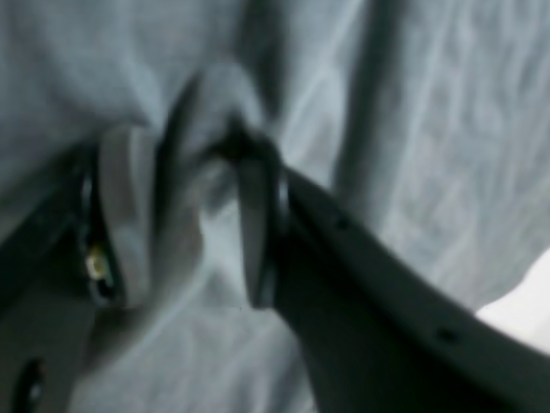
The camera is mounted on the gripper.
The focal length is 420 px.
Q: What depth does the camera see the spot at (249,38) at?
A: Estimated at 4.5 in.
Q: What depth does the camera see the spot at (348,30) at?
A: Estimated at 5.4 in.
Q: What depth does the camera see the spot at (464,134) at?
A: Estimated at 7.9 in.
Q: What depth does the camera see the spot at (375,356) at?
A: Estimated at 2.6 in.
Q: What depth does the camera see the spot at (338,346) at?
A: Estimated at 3.0 in.
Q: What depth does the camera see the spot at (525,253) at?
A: Estimated at 12.4 in.
